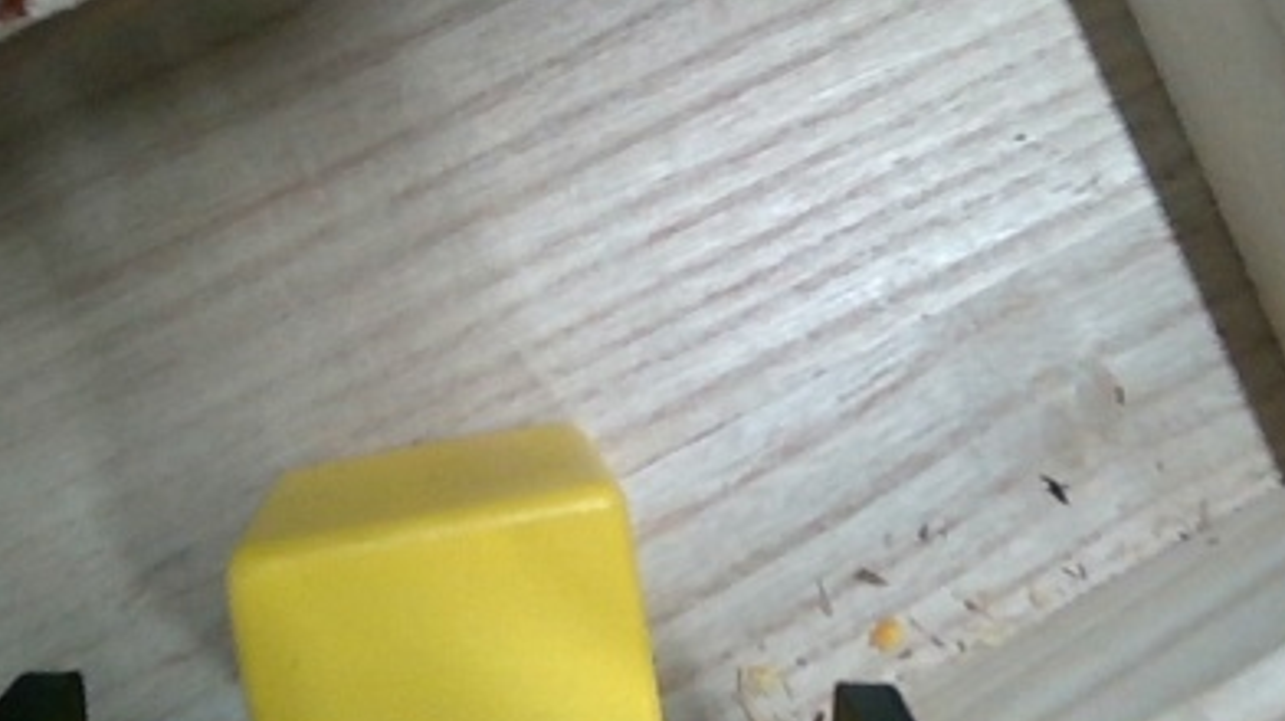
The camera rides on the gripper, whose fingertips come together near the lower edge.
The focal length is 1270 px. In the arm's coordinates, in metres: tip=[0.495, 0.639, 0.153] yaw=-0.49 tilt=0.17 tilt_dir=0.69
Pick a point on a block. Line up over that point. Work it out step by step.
Block: at (440, 637)
Going straight down, the gripper lands at: (472, 712)
Offset right in the image ~ -0.004 m
Offset up in the image ~ 0.012 m
Image right, in the arm's axes = (cos(yaw), sin(yaw)) = (cos(-0.49), sin(-0.49)) = (0.882, -0.471)
Image up, in the arm's axes = (-sin(yaw), cos(yaw)) = (0.471, 0.882)
Move = offset right * image right + offset up * image up = -0.004 * (0.882, -0.471) + 0.012 * (0.471, 0.882) = (0.002, 0.012) m
Goal = tip + move = (0.495, 0.639) + (0.002, 0.012) = (0.497, 0.651) m
Length of the move = sqrt(0.002**2 + 0.012**2) = 0.012 m
Lined up before moving (within 0.02 m)? 0.012 < 0.02, so yes
